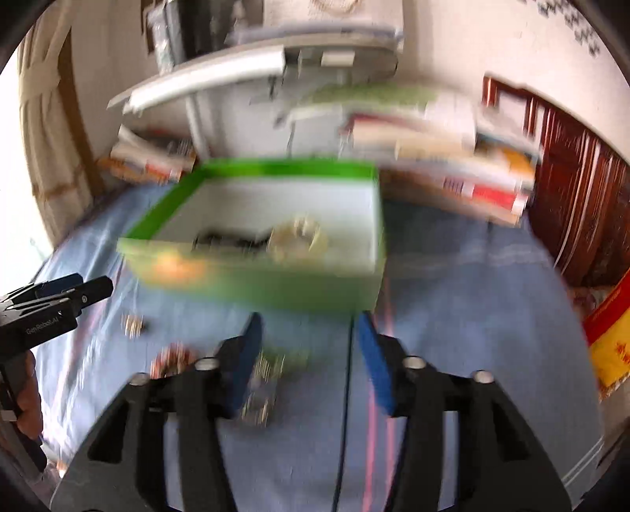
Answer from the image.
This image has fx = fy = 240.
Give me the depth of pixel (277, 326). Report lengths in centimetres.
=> 21.8
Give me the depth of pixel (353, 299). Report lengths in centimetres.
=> 18.8
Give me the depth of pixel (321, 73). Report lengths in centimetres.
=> 40.8
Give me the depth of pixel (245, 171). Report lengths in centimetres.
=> 34.3
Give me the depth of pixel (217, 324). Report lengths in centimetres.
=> 22.1
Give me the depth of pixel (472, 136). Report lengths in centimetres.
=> 19.1
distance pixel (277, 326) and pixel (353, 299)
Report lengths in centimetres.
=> 7.8
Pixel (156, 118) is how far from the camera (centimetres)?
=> 51.1
